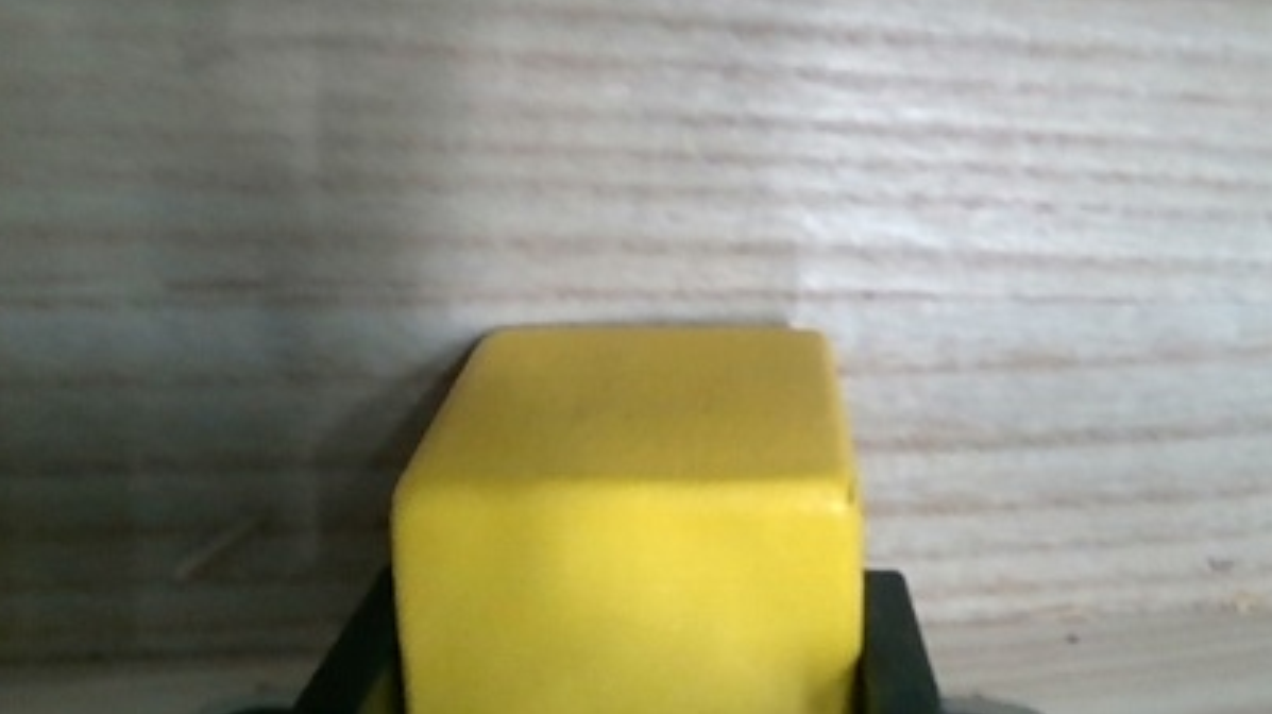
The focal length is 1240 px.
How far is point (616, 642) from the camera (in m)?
0.132
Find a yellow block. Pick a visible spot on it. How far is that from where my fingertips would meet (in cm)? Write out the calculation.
Where the fingertips would meet: at (650, 638), depth ≈ 16.4 cm
Yellow block: at (629, 537), depth ≈ 12.9 cm
Ahead = object depth - fingertip depth = 12.9 - 16.4 = -3.5 cm
Right of the fingertips ≈ 0.0 cm
Down from the fingertips ≈ -2.3 cm
Straight-line distance = √(ahead² + right² + down²) = √((-3.5)² + 0.0² + (-2.3)²) = 4.2 cm
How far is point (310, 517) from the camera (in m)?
0.176
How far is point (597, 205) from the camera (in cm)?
17.5
